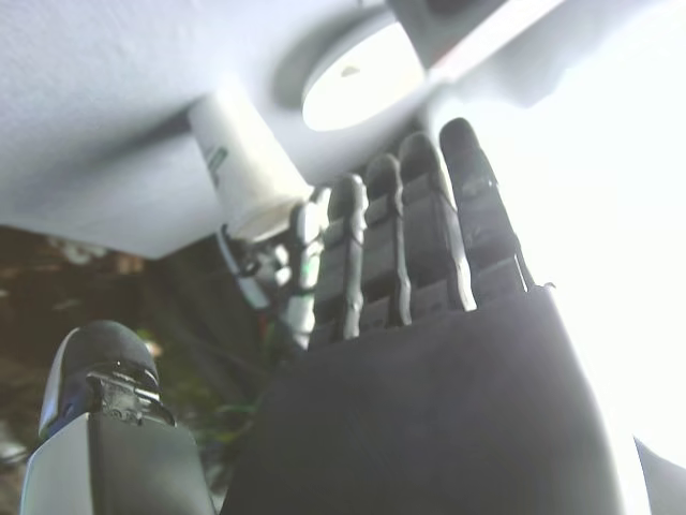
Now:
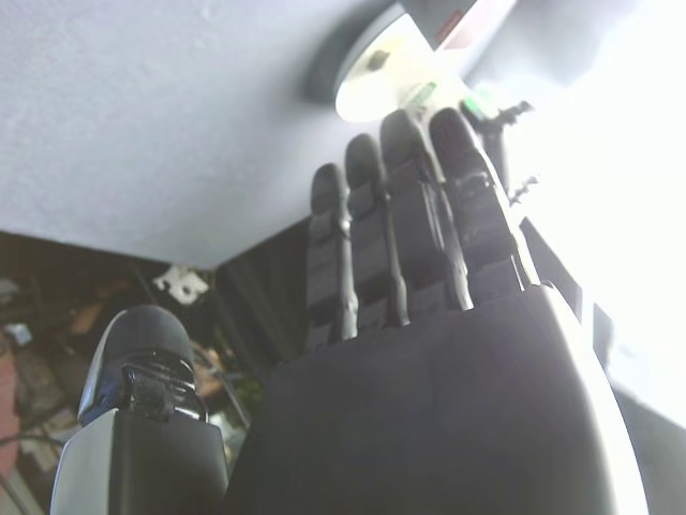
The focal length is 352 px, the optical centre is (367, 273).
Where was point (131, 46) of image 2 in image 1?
[109, 25]
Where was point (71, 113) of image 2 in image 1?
[28, 86]
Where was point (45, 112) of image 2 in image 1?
out of view
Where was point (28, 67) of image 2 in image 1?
out of view
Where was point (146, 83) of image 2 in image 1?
[117, 64]
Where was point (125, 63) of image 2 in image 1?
[99, 42]
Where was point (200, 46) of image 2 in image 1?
[182, 35]
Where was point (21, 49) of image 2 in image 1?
out of view
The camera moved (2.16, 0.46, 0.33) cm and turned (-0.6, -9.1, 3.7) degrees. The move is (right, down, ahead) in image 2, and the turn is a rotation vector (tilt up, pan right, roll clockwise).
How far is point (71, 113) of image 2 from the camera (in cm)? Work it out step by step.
In image 1: (28, 86)
Lens distortion: too large to triangulate
Depth ≈ 22.8 cm
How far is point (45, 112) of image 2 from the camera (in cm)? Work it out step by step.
In image 1: out of view, so can't triangulate
Depth ≈ 21.5 cm
